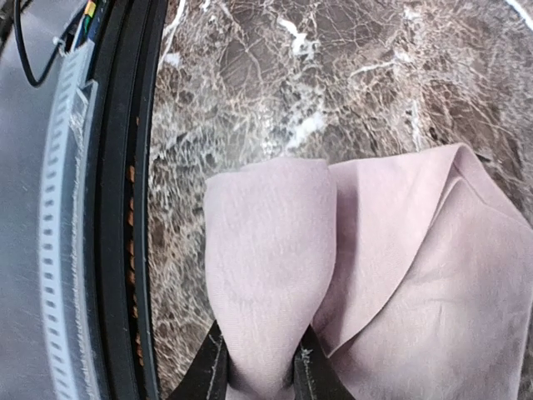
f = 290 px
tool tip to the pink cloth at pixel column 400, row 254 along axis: 0.007m
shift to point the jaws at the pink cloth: 0.047m right and 0.034m up
